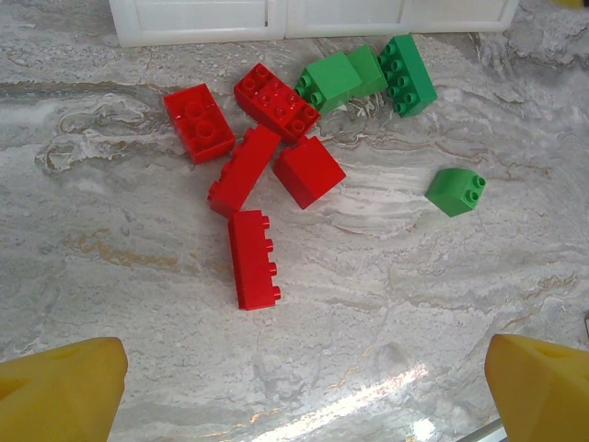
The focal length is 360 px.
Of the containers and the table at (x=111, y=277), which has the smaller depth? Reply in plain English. Going with the table.
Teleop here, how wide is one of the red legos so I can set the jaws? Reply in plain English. 43 millimeters or so.
